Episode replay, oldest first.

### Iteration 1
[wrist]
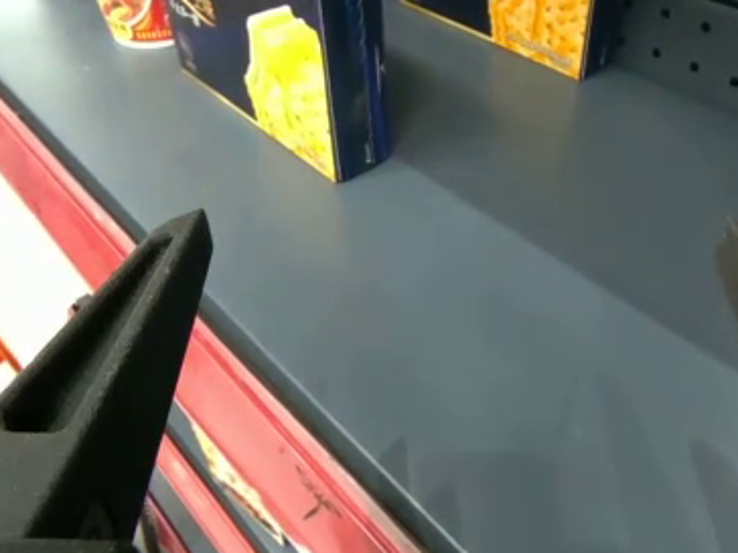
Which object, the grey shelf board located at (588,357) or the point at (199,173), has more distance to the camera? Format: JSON {"result": "point at (199,173)"}
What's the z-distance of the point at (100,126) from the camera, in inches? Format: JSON {"result_in": 15.0}
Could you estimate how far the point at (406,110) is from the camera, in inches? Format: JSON {"result_in": 14.6}
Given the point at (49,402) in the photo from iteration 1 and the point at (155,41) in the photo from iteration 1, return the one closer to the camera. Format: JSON {"result": "point at (49,402) in the photo from iteration 1"}

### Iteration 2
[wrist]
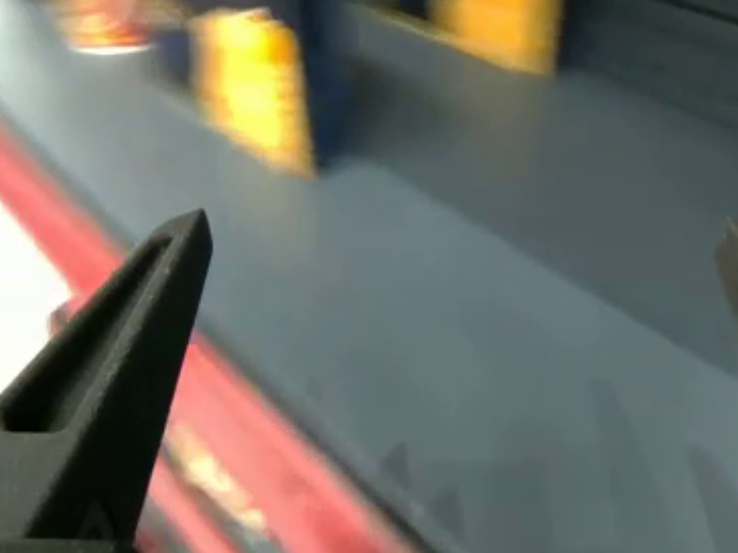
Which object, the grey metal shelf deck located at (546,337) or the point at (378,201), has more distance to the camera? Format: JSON {"result": "point at (378,201)"}
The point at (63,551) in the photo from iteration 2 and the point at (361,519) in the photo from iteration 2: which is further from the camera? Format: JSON {"result": "point at (361,519) in the photo from iteration 2"}
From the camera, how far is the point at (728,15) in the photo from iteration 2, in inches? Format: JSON {"result_in": 13.3}
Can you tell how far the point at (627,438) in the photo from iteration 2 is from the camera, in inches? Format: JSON {"result_in": 9.0}
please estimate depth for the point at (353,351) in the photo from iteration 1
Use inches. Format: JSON {"result_in": 10.3}
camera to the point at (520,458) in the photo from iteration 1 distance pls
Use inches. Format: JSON {"result_in": 8.8}
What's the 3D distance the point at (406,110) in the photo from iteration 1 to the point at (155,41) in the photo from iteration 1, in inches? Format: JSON {"result_in": 7.4}
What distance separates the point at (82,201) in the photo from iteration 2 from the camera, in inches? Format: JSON {"result_in": 13.3}
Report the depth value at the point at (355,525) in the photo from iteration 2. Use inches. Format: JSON {"result_in": 8.9}
